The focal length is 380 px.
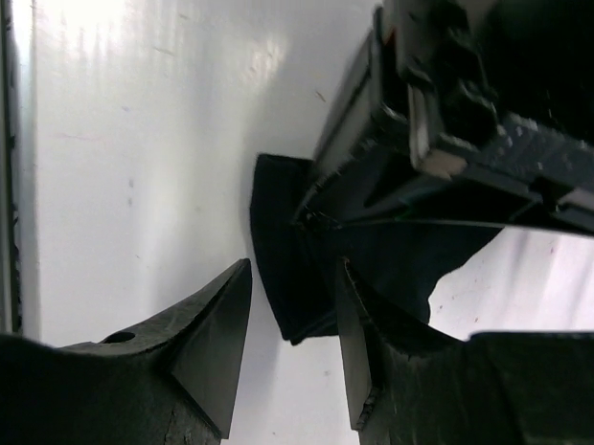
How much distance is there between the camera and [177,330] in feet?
0.26

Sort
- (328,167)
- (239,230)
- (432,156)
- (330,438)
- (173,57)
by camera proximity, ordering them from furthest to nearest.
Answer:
(330,438)
(239,230)
(173,57)
(328,167)
(432,156)

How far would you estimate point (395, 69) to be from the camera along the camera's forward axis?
100mm

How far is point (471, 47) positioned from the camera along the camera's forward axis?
3.29 inches

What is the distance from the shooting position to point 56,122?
142 millimetres

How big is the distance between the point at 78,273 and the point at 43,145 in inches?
2.07

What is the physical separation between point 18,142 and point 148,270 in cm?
6.8

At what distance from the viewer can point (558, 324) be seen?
0.845 feet

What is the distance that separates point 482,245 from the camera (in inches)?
8.18

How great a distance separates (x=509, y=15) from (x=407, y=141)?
1.46 inches

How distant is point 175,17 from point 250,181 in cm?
7.0

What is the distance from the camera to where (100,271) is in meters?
0.16

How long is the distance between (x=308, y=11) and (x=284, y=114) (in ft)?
0.14

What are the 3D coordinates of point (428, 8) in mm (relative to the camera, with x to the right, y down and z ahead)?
(35, -58, 99)

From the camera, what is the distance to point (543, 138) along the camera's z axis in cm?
7.4

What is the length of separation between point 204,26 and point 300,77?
0.04 metres

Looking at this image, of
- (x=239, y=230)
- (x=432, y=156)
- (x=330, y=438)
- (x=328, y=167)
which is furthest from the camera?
(x=330, y=438)

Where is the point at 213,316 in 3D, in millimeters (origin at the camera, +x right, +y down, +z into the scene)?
(-20, 23, 92)

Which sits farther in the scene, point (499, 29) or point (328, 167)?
point (328, 167)

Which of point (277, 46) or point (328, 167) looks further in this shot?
point (277, 46)

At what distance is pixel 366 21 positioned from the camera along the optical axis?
0.540 ft

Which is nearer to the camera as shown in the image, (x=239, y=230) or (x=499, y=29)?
(x=499, y=29)

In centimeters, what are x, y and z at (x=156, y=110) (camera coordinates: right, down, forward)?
(-5.6, -4.5, 15.0)
